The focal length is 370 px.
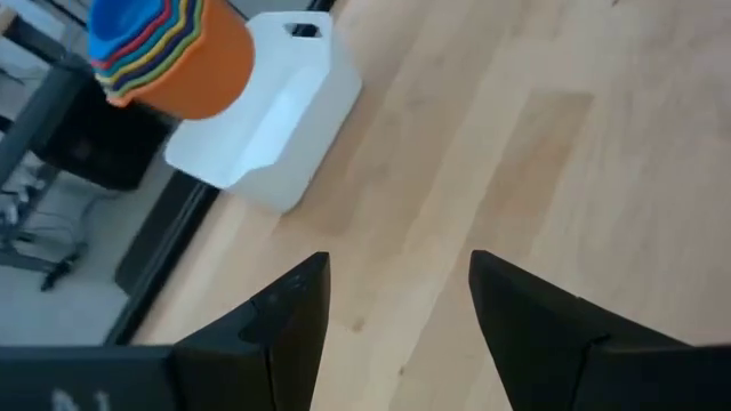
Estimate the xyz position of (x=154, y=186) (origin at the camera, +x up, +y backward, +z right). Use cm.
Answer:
(12.9, -212.6, -123.6)

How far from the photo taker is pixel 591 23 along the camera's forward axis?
31.7 centimetres

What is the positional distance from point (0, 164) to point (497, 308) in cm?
242.7

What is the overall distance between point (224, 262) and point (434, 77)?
0.973 feet

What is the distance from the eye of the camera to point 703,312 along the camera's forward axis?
212 mm

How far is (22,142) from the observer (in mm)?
1781

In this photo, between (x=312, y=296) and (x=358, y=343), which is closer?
(x=312, y=296)

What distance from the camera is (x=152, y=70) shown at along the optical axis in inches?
7.70

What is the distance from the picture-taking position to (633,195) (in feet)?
0.82

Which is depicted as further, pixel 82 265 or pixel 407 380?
pixel 82 265

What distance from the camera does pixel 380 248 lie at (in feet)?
1.06

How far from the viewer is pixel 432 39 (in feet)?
1.29

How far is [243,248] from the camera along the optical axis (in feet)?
1.31

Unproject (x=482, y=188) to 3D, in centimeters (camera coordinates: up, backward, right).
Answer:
(1.6, -30.3, 9.3)

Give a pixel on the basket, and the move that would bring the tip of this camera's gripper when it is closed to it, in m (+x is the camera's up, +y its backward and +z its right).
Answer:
(265, 112), offset (0.141, -0.356, -0.140)

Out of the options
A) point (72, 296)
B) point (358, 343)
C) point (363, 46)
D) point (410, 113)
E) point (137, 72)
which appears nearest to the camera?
point (137, 72)

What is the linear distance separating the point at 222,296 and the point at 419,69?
0.32 meters

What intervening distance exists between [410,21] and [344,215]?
0.24 meters
